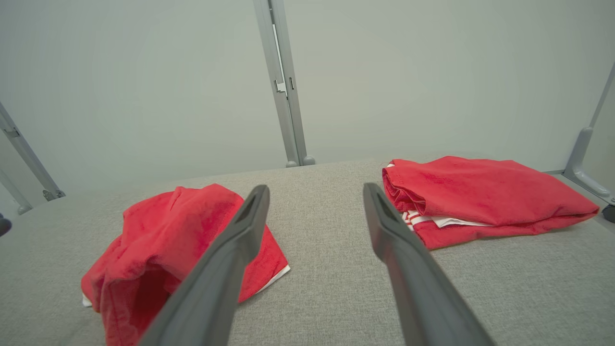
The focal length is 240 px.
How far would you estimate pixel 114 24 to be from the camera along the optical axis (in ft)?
1.999

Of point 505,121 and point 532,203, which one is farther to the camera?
point 505,121

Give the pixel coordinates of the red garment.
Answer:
(159, 240)

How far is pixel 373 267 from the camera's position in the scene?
0.791ft

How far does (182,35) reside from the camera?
2.036 feet

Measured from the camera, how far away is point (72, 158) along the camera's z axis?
2.671 ft

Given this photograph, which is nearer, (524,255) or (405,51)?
(524,255)

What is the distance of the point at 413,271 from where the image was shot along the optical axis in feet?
0.214

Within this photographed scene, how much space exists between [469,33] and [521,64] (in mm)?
186

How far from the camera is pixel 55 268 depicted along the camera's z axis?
302 mm

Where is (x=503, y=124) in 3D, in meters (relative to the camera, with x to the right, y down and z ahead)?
(0.615, -0.147, 0.718)

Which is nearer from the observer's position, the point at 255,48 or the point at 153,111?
the point at 255,48

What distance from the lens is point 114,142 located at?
2.551 ft

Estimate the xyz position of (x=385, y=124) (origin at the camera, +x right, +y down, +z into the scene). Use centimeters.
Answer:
(24.4, -14.8, 73.3)

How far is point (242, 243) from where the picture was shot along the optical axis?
78 millimetres

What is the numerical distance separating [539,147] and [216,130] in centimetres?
105.7

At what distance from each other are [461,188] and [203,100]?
0.691 m

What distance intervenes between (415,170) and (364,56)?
436mm

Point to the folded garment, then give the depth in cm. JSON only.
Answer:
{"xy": [480, 191], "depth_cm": 28.8}
